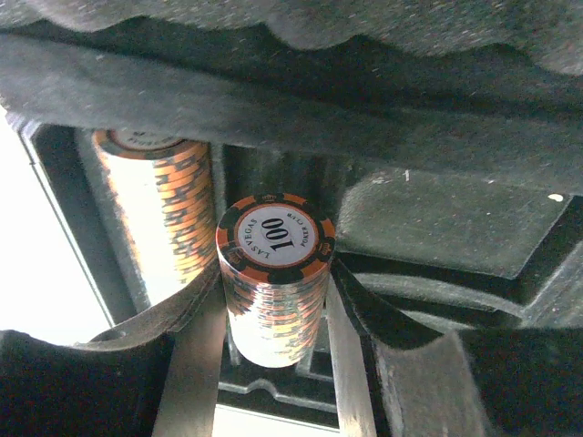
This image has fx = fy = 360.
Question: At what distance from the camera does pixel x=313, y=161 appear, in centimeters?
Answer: 14.0 centimeters

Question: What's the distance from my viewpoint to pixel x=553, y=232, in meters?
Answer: 0.153 meters

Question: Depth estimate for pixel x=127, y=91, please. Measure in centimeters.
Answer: 8.7 centimeters

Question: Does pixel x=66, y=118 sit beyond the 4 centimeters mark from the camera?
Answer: yes

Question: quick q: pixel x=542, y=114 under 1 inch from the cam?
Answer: no

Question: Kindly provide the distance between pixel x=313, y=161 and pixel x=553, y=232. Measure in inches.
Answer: 4.3 inches

